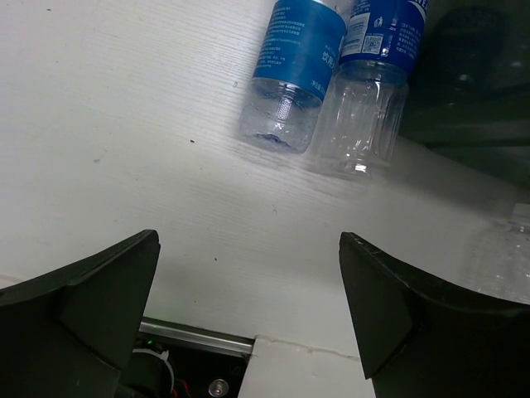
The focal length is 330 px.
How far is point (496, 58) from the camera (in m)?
0.207
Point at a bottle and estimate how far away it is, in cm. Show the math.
Position in the image: (301, 49)
Edges: (258, 58), (329, 81)
Size in pixels = √((329 − 258)² + (81 − 58)²) = 75 px
Real size ≈ 5.9 cm
Depth = focal length × real size / size in pixels = 330 × 5.9 / 75 = 26.0 cm
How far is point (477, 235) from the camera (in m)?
0.348
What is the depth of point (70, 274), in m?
0.090
